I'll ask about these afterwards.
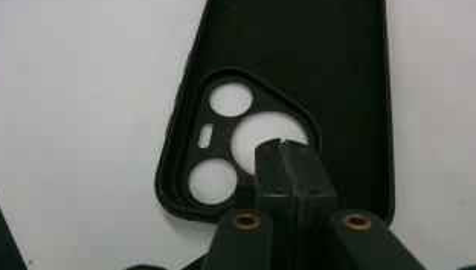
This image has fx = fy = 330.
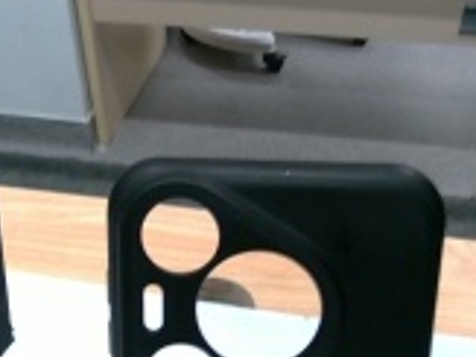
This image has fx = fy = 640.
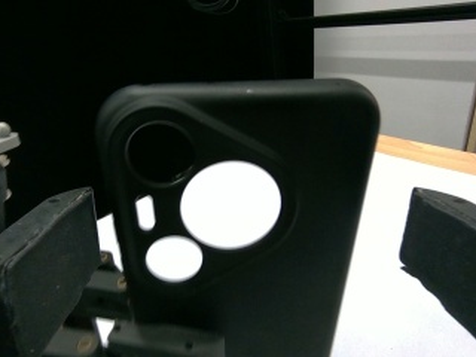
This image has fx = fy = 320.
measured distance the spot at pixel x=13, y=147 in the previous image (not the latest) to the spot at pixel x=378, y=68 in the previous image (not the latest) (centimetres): 109
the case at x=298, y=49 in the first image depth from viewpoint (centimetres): 15
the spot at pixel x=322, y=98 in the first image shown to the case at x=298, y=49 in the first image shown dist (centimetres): 3
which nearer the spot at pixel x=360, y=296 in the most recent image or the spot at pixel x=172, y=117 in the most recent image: spot at pixel x=172, y=117 in the most recent image
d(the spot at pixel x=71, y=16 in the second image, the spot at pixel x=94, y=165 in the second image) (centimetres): 36
